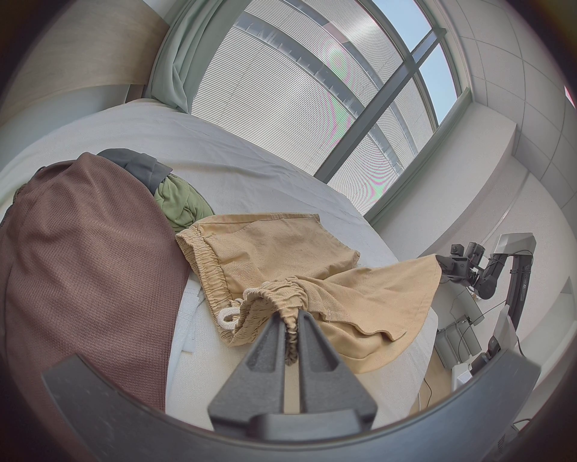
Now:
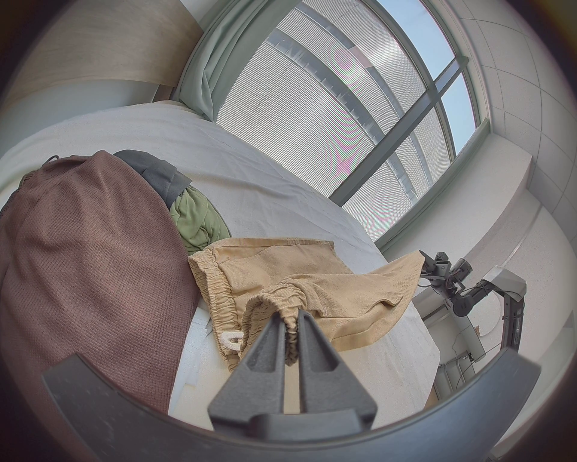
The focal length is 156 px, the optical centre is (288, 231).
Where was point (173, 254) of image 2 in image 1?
[161, 234]
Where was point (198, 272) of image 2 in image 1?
[186, 247]
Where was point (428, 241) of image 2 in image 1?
[417, 210]
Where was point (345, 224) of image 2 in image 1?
[331, 199]
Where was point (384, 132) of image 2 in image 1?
[364, 105]
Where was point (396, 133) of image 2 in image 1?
[376, 105]
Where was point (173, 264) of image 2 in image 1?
[162, 242]
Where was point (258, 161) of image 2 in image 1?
[237, 146]
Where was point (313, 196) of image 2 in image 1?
[296, 174]
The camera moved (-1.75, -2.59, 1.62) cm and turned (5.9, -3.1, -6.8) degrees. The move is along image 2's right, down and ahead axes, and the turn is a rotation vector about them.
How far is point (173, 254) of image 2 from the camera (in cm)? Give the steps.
Match in image 1: (161, 234)
Lens distortion: too large to triangulate
Depth by eye: about 16.6 cm
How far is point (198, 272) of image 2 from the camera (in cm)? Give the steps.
Match in image 1: (186, 247)
Lens distortion: too large to triangulate
Depth by eye: about 17.9 cm
